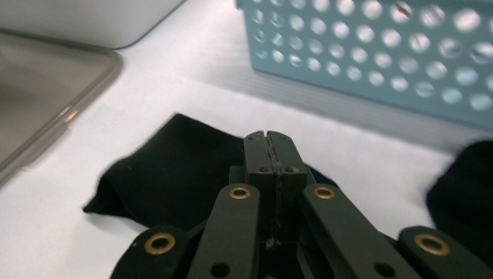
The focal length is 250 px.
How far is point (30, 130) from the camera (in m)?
0.208
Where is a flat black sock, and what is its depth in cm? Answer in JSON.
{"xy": [168, 169], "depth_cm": 16.9}
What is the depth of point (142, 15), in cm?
27.4
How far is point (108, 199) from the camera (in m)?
0.161
